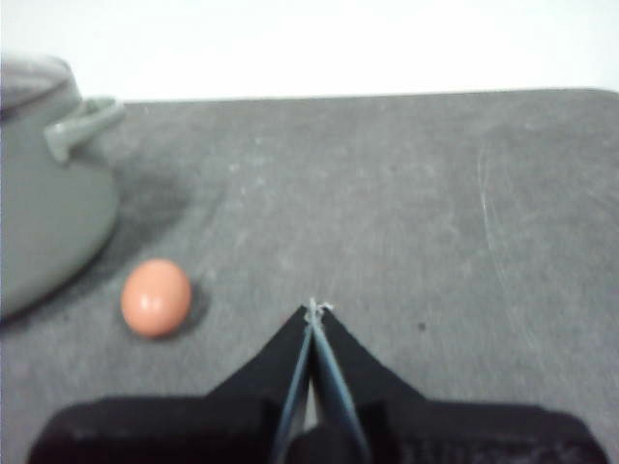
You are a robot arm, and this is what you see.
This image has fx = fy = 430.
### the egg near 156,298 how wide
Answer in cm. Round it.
4 centimetres

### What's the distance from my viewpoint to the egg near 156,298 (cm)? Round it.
27 centimetres

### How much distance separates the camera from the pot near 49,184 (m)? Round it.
0.29 metres

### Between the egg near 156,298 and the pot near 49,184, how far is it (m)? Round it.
0.11 metres

